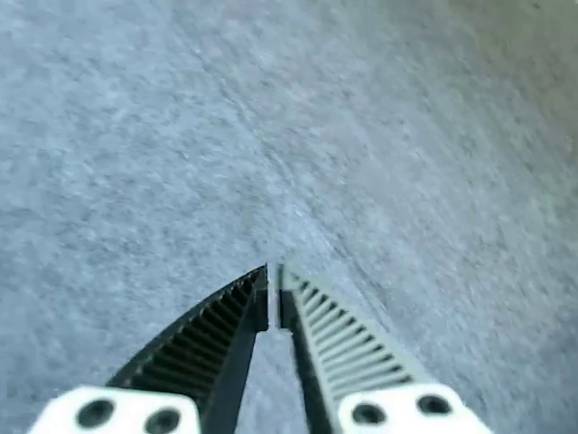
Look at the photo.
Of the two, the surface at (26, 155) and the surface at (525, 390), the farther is the surface at (525, 390).
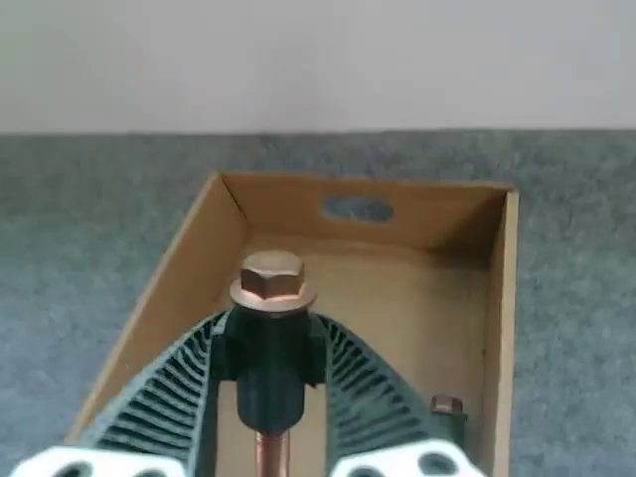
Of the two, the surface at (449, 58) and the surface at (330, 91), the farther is the surface at (330, 91).
